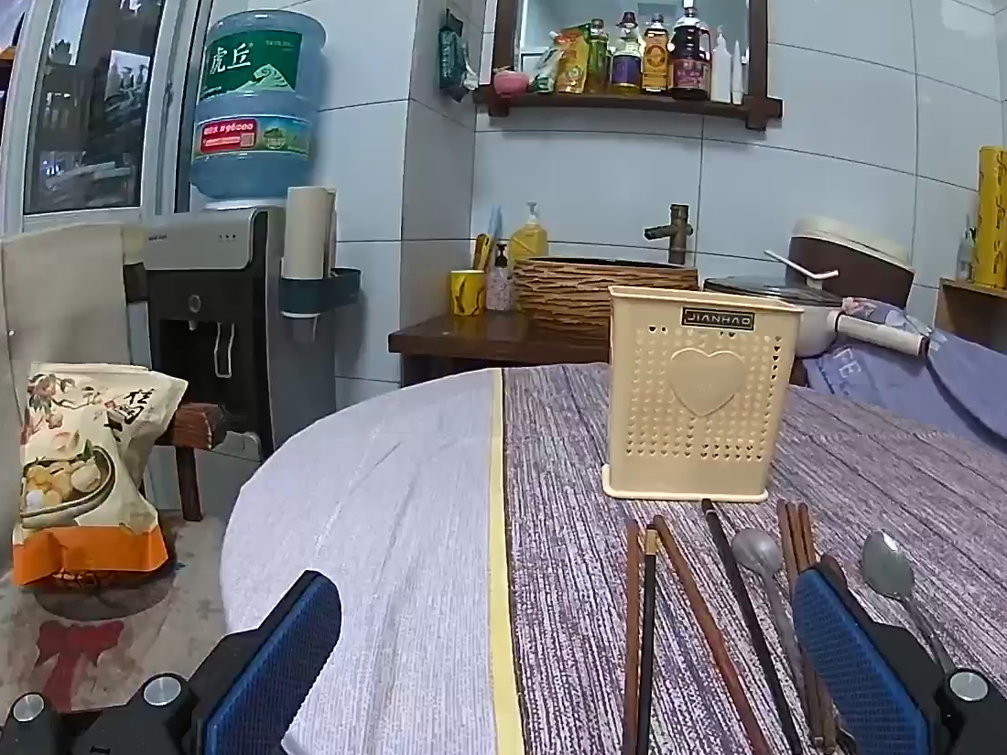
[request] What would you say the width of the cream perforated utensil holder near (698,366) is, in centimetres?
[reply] Roughly 13.1 centimeters.
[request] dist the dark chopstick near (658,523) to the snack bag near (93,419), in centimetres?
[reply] Looks like 54.8 centimeters.
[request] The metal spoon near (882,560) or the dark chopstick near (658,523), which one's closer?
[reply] I'd say the metal spoon.
